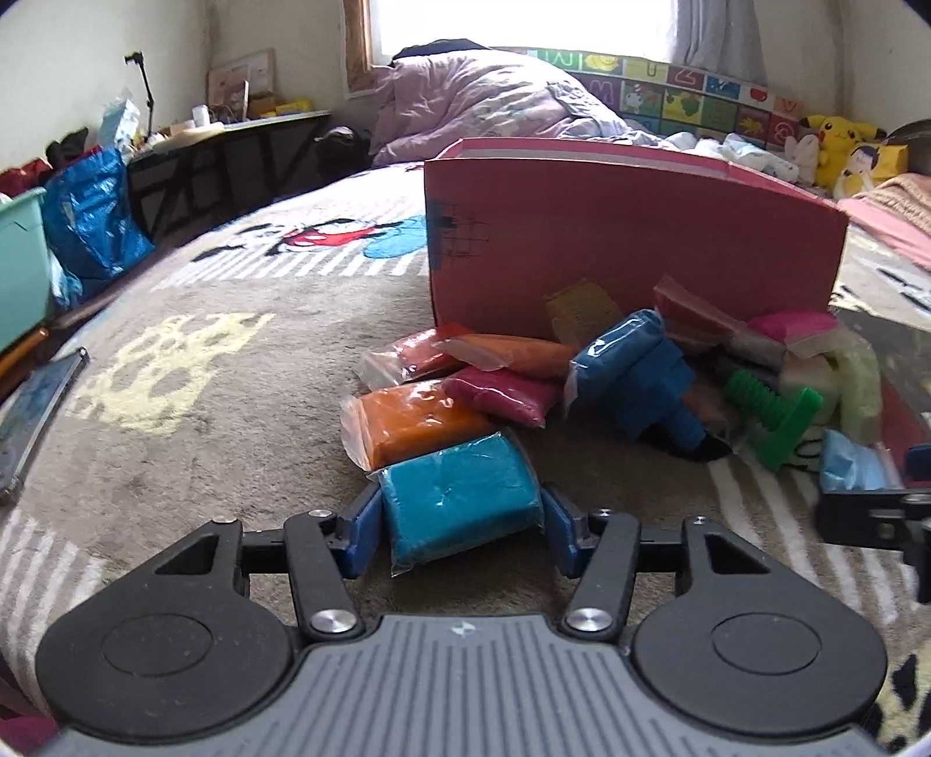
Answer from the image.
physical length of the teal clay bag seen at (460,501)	5 cm
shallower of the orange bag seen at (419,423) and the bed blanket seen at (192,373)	the orange bag
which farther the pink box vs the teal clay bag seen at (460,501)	the pink box
